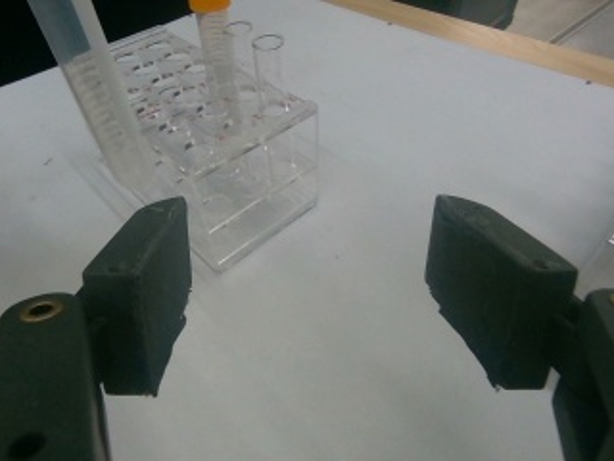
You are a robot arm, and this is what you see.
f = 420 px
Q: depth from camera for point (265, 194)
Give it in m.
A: 0.235
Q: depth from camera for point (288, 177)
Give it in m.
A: 0.242
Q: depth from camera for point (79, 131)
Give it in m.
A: 0.330
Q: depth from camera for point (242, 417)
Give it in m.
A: 0.181
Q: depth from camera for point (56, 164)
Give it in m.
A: 0.302
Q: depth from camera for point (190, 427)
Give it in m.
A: 0.178
